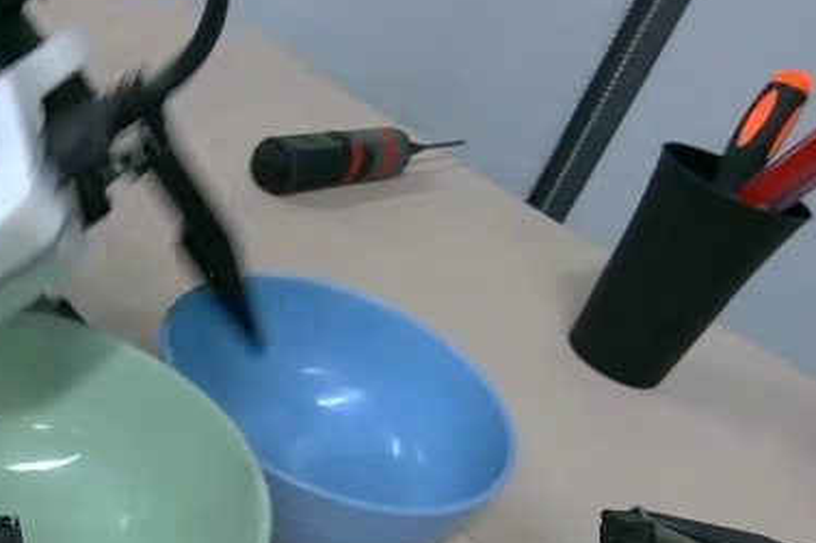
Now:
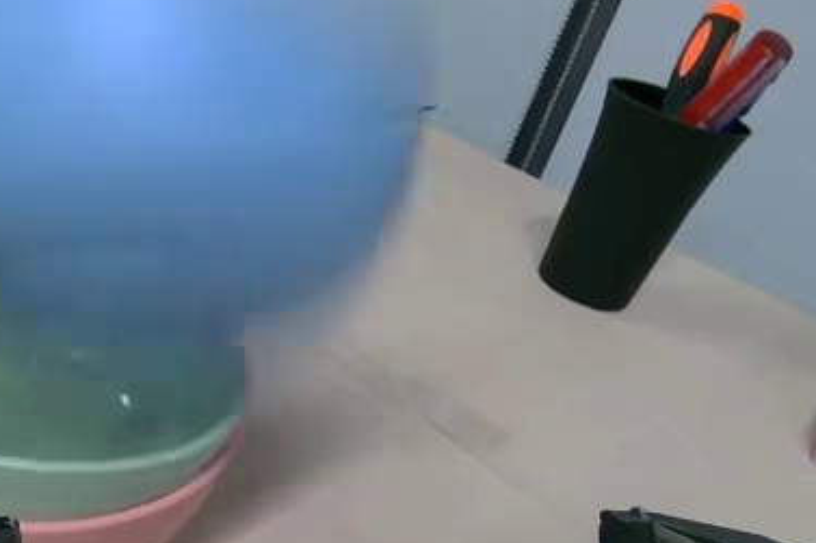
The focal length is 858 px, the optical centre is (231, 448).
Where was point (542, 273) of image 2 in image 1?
[572, 340]
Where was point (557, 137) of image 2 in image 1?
[585, 179]
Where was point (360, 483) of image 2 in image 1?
out of view
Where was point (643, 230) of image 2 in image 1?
[687, 307]
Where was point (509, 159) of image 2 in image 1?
[531, 198]
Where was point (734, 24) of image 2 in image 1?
[801, 96]
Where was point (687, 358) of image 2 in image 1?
[720, 443]
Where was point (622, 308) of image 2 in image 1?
[655, 385]
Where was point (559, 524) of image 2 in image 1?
out of view
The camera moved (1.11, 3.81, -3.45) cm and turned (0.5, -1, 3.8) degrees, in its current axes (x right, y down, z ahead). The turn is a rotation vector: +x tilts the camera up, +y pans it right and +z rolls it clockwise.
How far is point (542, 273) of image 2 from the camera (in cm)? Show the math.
Match in image 1: (572, 340)
Lens distortion: small
Corrected for the turn = (572, 340) rotated by (-0.5, 1, -3.8) degrees = (581, 324)
Disparity in y = 324 − 273 = 51 px
Pixels from centre = 324 − 448 = -124 px
Depth = (focal length × move down − pixels from centre × move ahead) ÷ disparity = (858 × 3.81 − (-124) × (-3.45)) ÷ 51 = (3268.98 − 427.8) ÷ 51 = 2841.18 ÷ 51 = 55.7 cm
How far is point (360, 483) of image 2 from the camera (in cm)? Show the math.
Match in image 1: out of view, so can't triangulate
Depth by eye ≈ 34.4 cm
